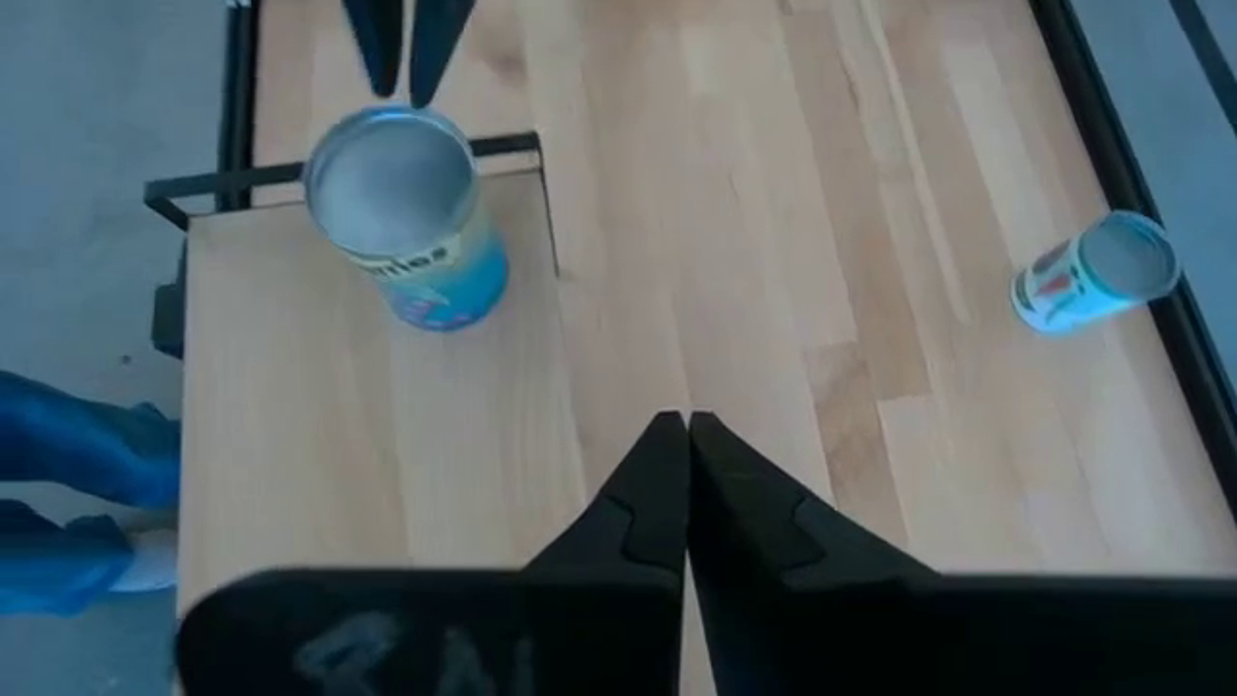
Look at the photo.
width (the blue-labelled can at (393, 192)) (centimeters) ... 5.9
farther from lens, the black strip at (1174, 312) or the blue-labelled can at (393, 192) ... black strip
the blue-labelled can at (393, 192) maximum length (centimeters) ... 10.8
